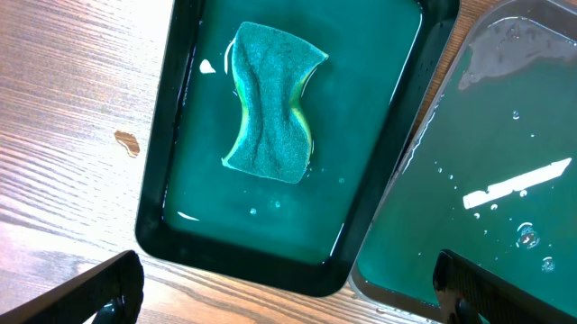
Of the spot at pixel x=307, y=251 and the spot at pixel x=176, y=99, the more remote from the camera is the spot at pixel x=307, y=251.
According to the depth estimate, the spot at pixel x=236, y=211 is 11 inches from the camera.
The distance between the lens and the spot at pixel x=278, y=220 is 11 inches.
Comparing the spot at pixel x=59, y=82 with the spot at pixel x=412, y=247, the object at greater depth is the spot at pixel x=412, y=247.
